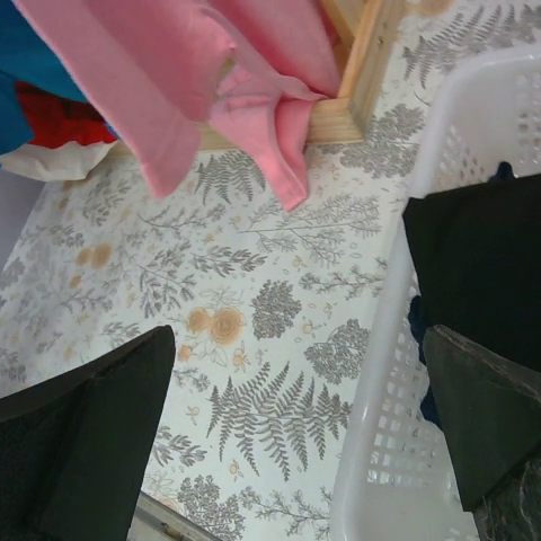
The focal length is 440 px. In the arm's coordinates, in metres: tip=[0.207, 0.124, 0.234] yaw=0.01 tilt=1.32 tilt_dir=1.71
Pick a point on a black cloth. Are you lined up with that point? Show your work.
Black cloth: at (537, 265)
Spot straight below the gripper: (446, 407)
Gap right in the image: about 0.080 m
Gap up in the image: about 0.067 m
Image right, in the arm's axes = (cos(yaw), sin(yaw)) = (cos(0.01), sin(0.01)) = (1.000, 0.010)
Image up, in the arm's axes = (-sin(yaw), cos(yaw)) = (-0.010, 1.000)
Move = gap right * image right + gap up * image up = 0.080 * (1.000, 0.010) + 0.067 * (-0.010, 1.000) = (0.079, 0.068) m
Goal = tip + move = (0.207, 0.124) + (0.079, 0.068) = (0.286, 0.192) m
Length of the move = sqrt(0.079^2 + 0.068^2) = 0.104 m
Lined up (within 0.02 m)? 0.104 >= 0.02, so no
